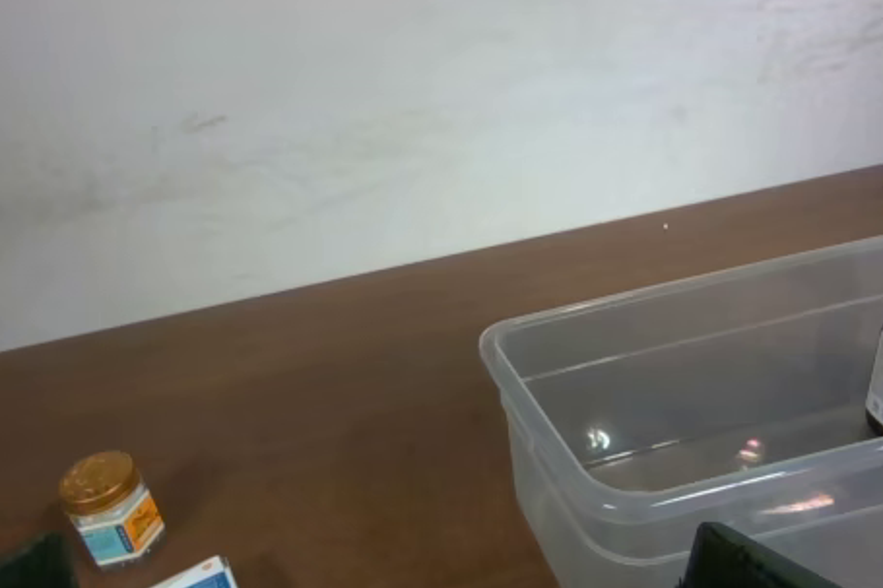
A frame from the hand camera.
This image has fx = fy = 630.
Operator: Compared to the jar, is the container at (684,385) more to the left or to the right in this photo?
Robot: right
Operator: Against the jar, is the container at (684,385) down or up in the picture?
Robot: up
